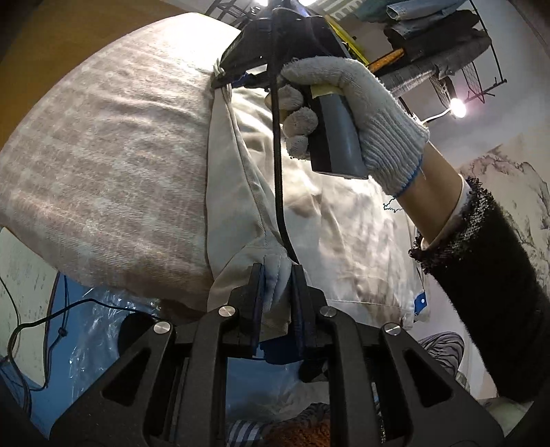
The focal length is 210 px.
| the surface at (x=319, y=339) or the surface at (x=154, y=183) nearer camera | the surface at (x=319, y=339) |
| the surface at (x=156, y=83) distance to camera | 18.7 centimeters |
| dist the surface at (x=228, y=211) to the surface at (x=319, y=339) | 11.2 centimeters |
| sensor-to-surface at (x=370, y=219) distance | 37.0 centimeters |
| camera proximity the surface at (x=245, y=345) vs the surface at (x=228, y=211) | the surface at (x=245, y=345) |
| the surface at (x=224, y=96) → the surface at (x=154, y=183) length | 13.4 centimeters |
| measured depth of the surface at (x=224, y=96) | 21.4 centimeters |
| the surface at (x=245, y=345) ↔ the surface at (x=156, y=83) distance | 27.7 centimeters |
